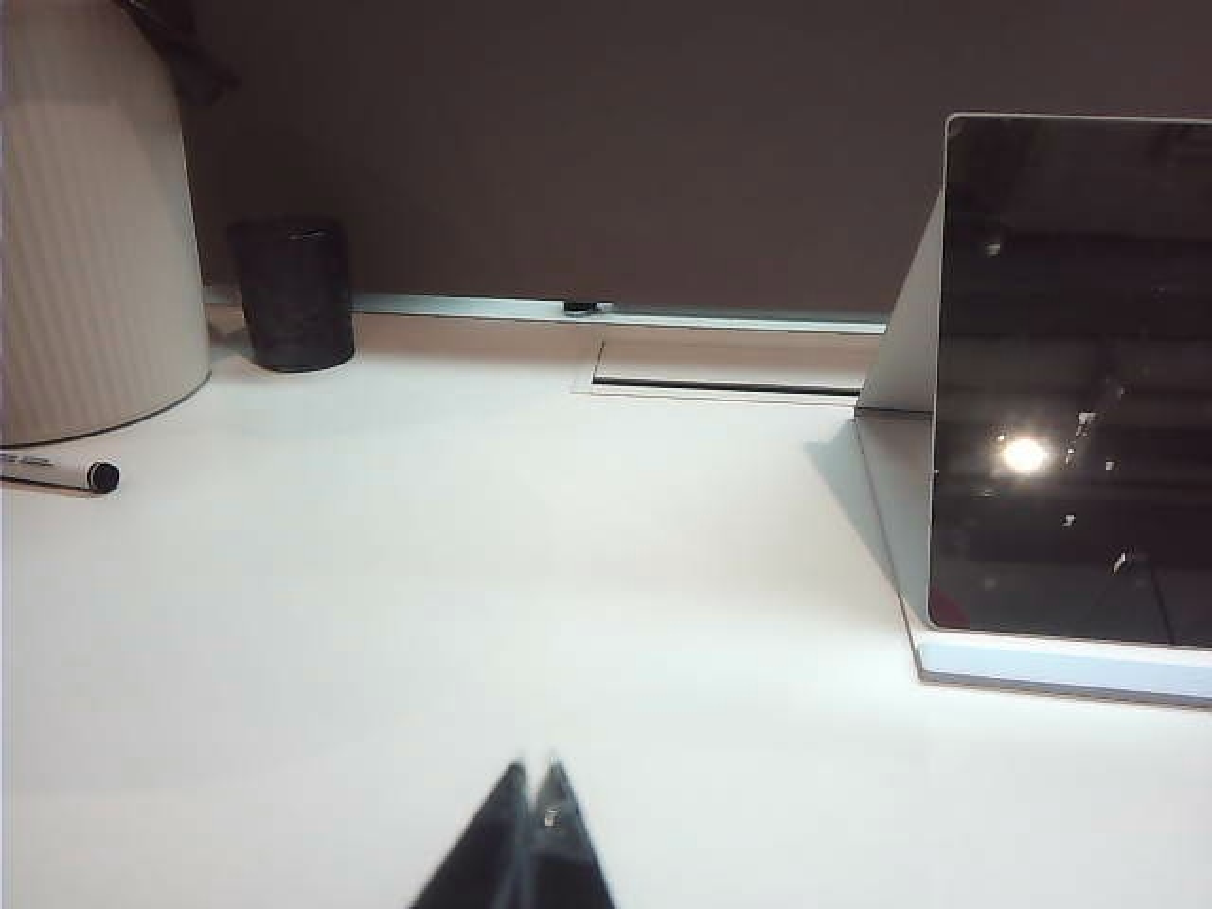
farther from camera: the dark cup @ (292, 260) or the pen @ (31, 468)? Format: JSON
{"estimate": "dark cup"}
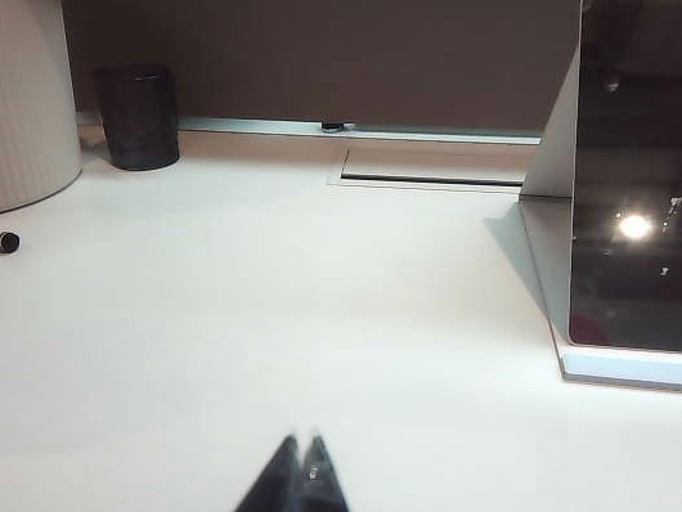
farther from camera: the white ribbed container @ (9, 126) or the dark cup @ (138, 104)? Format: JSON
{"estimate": "dark cup"}
